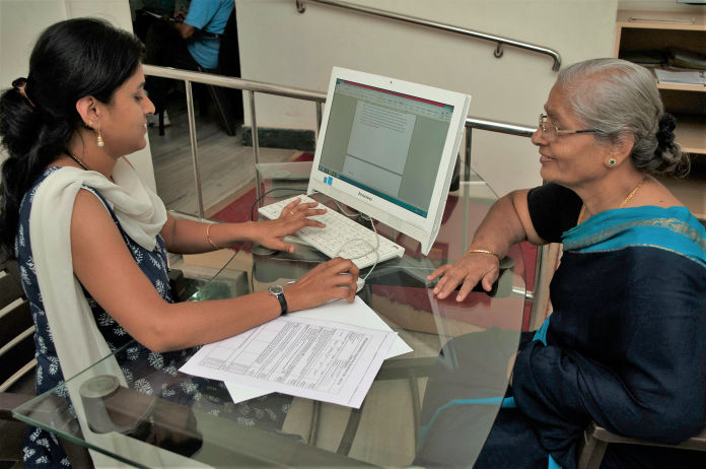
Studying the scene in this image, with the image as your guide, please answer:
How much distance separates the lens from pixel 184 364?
3.30 feet

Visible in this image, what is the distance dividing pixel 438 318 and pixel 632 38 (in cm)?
285

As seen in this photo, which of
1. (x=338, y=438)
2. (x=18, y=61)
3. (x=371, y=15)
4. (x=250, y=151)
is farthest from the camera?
(x=250, y=151)

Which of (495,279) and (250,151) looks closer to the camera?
(495,279)

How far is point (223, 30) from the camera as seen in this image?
168 inches

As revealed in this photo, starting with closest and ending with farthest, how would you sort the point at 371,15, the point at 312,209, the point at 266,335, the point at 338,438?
the point at 338,438 < the point at 266,335 < the point at 312,209 < the point at 371,15

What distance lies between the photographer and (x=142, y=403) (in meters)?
0.91

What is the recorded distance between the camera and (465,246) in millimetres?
1527

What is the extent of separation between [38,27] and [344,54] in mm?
2036

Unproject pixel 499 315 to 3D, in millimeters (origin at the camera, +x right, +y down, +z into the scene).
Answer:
(336, 185, 1223)

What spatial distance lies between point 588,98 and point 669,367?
1.81 feet

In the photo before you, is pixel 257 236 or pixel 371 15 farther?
pixel 371 15

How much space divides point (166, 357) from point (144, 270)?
0.25 metres

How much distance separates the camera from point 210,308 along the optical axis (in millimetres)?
1055

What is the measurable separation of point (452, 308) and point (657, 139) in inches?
22.5

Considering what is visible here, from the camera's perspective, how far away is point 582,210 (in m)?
1.36

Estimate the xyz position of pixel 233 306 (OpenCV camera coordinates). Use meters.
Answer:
(-0.24, 0.14, 1.07)

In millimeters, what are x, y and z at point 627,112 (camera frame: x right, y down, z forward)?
(564, -251, 1098)

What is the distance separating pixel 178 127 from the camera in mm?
4961

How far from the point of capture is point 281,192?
6.16 ft

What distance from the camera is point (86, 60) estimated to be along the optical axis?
1081 millimetres

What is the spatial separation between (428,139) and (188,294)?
87cm

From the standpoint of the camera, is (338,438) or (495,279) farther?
(495,279)
